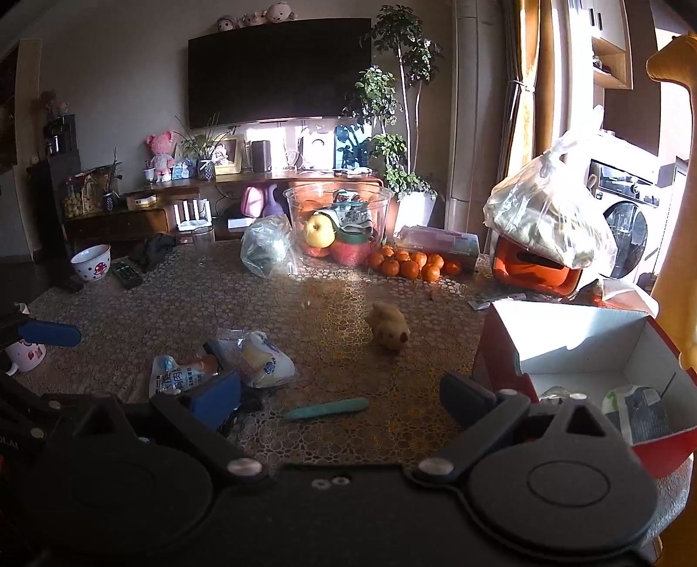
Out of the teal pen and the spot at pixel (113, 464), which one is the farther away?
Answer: The teal pen.
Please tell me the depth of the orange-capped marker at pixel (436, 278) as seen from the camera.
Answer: No orange-capped marker in this image.
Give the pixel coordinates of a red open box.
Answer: (580, 349)
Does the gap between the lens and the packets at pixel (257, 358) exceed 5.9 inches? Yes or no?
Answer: Yes.
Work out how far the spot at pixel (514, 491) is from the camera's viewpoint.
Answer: About 1.7 inches.
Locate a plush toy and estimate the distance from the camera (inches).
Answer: (390, 327), 16.6 inches
